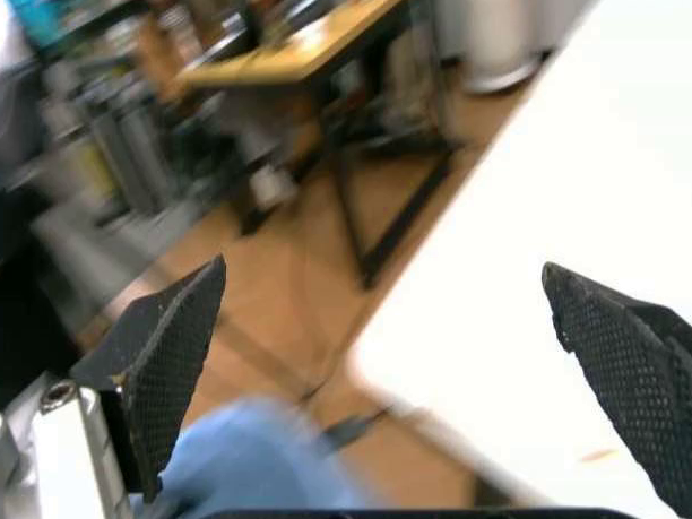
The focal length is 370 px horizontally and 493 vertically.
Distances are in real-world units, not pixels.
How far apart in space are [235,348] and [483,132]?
158.7 cm

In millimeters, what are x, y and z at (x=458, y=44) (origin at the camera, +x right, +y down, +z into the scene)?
(821, -1175, 2663)

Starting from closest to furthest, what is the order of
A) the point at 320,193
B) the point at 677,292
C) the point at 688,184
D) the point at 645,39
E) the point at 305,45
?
the point at 677,292, the point at 688,184, the point at 645,39, the point at 305,45, the point at 320,193

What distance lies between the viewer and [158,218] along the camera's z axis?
8.525ft

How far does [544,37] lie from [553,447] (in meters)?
2.583

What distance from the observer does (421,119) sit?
7.300 feet

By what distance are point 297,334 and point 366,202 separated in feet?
2.401

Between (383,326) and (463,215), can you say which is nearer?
(383,326)

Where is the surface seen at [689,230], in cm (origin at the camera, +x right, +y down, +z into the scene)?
(28.9, -1.8, 30.7)

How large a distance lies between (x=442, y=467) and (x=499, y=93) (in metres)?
1.894

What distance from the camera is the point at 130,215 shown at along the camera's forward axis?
8.682 feet

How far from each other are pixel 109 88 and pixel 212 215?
0.891 m

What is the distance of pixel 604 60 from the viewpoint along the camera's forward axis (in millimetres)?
526

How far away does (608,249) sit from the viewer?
1.051ft

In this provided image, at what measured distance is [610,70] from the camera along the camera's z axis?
1.648 feet

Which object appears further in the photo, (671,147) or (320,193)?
(320,193)

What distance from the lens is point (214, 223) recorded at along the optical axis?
2.385 metres

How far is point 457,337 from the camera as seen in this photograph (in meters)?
0.315

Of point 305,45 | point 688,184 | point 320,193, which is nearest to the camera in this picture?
point 688,184

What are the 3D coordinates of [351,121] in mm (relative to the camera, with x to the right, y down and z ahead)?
(32, -631, 2229)

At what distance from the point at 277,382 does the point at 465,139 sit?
145.3 centimetres

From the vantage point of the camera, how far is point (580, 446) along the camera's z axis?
23.5 centimetres
